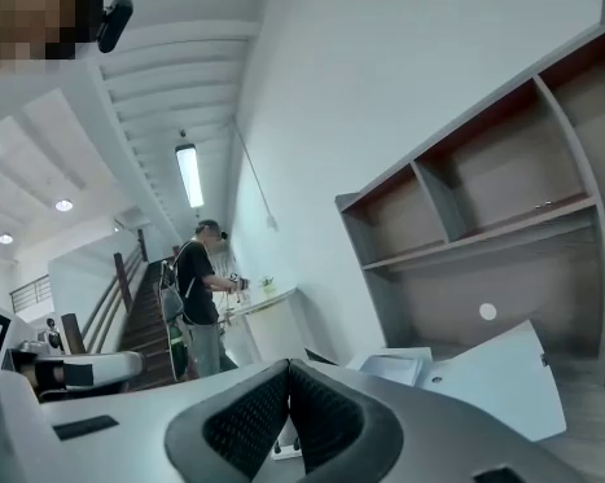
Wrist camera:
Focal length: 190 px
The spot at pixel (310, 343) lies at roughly 162.0 centimeters from the camera.
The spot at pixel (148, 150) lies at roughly 164.7 centimeters from the camera.
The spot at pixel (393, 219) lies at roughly 64.5 centimeters from the camera.
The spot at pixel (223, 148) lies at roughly 213.3 centimeters from the camera.
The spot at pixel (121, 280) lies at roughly 286.9 centimeters from the camera.
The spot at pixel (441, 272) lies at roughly 51.7 centimeters from the camera.
